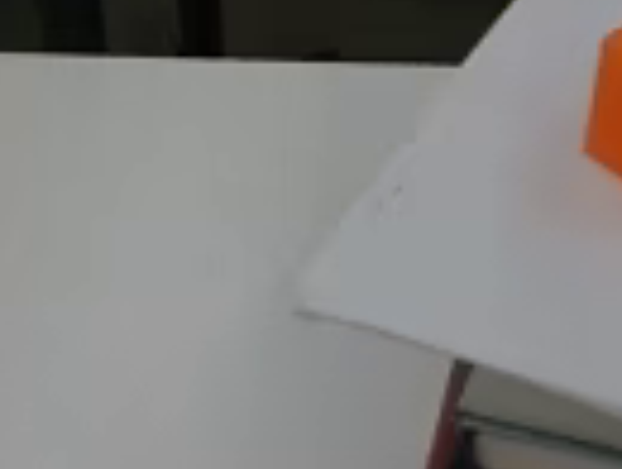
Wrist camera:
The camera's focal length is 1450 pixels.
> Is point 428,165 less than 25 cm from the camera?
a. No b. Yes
a
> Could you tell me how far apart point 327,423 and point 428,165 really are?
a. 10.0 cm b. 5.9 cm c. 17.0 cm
c
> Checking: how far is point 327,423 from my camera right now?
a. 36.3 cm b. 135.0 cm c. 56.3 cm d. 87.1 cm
c
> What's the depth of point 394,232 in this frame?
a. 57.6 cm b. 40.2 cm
b
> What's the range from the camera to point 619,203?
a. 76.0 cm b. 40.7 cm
b
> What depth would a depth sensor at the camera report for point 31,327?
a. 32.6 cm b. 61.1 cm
b
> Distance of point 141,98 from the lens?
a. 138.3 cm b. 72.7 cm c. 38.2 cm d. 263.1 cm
b
